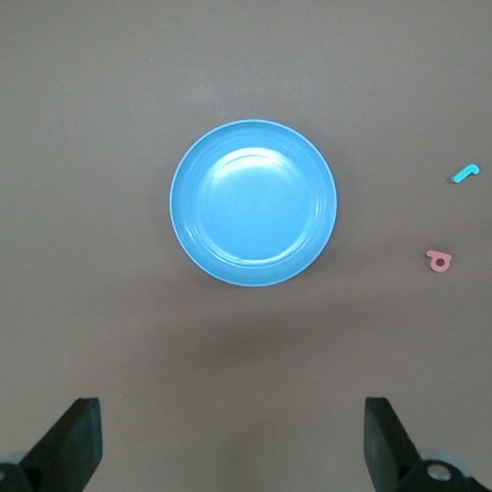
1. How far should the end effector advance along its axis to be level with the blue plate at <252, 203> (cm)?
39 cm.
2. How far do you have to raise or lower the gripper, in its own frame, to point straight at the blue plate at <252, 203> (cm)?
7 cm up.
